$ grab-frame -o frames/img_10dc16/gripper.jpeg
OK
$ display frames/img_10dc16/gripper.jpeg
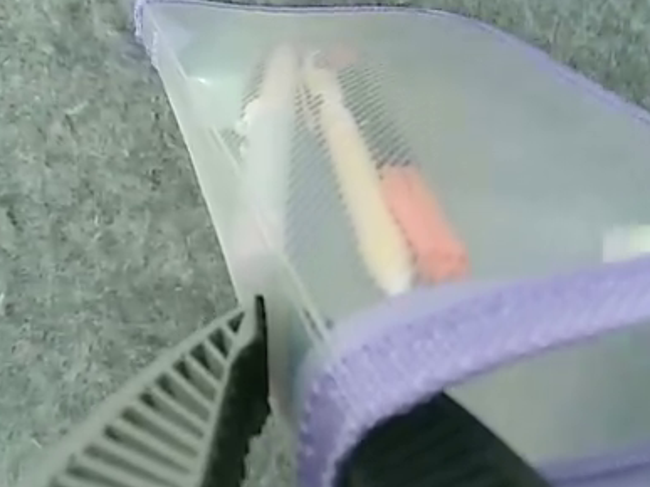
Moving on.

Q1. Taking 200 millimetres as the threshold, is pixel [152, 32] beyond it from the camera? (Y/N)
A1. Y

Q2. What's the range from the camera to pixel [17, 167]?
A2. 255 millimetres

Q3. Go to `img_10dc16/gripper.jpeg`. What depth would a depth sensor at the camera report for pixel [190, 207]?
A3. 271 millimetres

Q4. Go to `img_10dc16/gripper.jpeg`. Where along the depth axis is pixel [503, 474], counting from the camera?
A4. 91 millimetres

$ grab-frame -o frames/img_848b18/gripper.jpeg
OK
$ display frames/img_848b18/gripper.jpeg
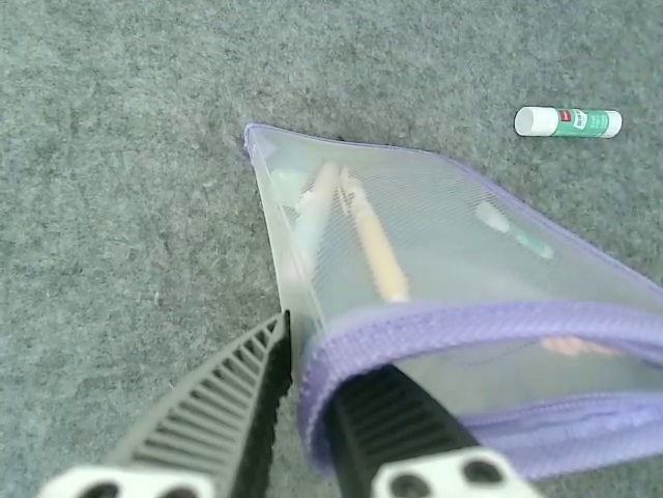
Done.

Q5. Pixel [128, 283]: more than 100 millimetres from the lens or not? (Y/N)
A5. Y

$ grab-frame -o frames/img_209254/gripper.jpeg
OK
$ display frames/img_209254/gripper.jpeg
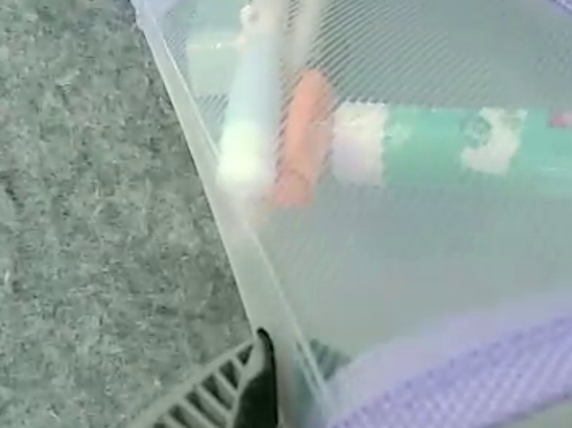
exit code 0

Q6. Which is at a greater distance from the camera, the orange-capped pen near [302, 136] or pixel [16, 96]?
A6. pixel [16, 96]

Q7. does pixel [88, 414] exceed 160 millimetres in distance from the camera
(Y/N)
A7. Y

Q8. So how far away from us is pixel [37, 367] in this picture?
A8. 248 millimetres

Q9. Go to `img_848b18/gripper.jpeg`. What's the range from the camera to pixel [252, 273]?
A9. 270 millimetres

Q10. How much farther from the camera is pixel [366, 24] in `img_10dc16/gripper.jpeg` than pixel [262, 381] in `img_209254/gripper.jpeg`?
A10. 157 millimetres

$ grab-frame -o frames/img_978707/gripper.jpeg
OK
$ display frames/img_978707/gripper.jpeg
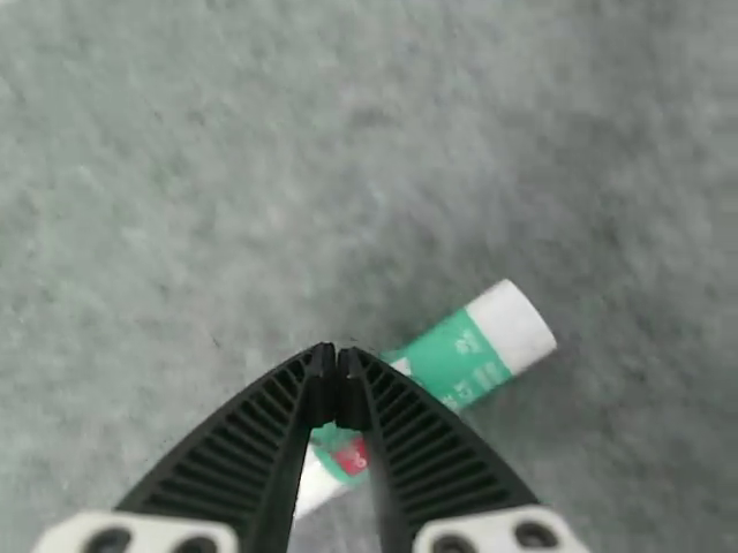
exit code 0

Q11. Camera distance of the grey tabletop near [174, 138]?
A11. 163 millimetres

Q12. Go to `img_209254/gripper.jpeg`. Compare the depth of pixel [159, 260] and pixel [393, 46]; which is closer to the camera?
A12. pixel [393, 46]

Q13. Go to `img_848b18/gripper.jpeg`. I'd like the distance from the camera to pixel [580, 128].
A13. 335 millimetres

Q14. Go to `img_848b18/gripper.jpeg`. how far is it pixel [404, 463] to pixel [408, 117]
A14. 268 millimetres

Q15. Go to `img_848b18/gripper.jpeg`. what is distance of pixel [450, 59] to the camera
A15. 328 millimetres

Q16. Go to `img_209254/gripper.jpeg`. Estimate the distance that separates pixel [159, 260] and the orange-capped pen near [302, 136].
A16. 96 millimetres

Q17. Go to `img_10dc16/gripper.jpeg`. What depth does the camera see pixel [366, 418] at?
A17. 97 millimetres

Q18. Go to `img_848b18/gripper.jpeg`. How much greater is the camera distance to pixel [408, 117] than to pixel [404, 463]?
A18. 234 millimetres

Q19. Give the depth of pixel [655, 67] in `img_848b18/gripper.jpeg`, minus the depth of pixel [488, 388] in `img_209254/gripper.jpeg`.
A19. 297 millimetres

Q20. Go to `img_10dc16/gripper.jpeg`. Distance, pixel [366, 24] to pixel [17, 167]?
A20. 133 millimetres

